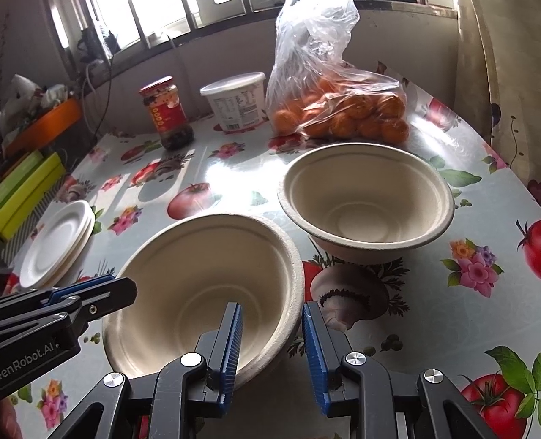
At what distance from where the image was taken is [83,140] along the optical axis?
0.656m

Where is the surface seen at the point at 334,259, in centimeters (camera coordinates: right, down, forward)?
(5.0, 3.1, 19.8)

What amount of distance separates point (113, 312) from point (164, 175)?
28.7 centimetres

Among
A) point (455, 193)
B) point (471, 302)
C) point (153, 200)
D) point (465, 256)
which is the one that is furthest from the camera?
point (153, 200)

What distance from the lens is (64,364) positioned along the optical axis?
0.166 meters

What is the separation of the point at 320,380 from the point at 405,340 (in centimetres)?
10.0

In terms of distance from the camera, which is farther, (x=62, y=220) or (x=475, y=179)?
(x=62, y=220)

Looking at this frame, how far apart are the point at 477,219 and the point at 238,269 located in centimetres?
22.3

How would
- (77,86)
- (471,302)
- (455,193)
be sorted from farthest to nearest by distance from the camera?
(77,86), (455,193), (471,302)

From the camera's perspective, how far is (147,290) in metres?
0.169

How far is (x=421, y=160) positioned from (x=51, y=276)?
1.418ft

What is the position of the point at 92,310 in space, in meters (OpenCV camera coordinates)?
(-0.099, 0.048, 0.113)

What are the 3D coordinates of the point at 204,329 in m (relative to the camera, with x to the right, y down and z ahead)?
(-0.048, 0.079, 0.170)

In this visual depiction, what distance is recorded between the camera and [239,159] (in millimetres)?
361

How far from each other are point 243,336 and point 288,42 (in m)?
0.366

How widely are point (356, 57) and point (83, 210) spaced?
627 millimetres

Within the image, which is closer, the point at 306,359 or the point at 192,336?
the point at 306,359

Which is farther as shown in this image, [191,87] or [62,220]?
[191,87]

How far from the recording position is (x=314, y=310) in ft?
0.356

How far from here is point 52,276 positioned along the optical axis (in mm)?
243

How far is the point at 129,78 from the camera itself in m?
0.568

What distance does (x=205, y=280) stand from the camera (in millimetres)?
187

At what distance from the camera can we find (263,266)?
6.63 inches
